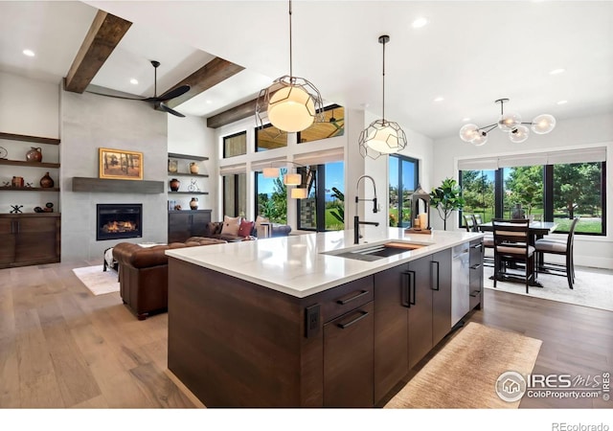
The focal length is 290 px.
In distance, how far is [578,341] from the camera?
259 centimetres

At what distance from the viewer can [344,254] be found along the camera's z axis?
2.24 meters

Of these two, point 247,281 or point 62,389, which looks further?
point 62,389

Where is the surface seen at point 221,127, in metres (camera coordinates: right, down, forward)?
(-2.49, -2.57, 8.63)

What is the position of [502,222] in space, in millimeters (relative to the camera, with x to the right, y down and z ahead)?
(3000, 110, 4504)

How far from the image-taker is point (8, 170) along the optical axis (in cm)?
564

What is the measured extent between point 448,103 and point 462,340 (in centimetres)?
391

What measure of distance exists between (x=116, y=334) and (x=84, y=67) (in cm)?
440

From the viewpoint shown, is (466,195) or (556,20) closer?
(556,20)

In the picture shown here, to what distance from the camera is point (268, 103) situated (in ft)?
7.01

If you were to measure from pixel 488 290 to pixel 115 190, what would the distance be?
7.19m

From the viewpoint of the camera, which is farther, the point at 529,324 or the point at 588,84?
the point at 588,84

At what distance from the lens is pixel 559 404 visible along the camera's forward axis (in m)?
1.81

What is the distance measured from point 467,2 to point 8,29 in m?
5.76

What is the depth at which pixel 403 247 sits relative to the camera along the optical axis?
2.63 meters

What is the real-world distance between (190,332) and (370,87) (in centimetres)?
391

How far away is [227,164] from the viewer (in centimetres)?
867

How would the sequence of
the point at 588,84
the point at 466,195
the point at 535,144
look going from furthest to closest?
the point at 466,195, the point at 535,144, the point at 588,84

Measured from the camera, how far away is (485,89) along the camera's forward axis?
4.29 m

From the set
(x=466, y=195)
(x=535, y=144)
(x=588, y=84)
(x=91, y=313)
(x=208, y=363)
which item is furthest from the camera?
(x=466, y=195)

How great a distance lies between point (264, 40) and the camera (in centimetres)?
300

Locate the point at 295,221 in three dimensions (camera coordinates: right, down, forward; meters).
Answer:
(-0.26, 0.15, 7.04)

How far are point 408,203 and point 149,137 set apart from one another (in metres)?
6.26
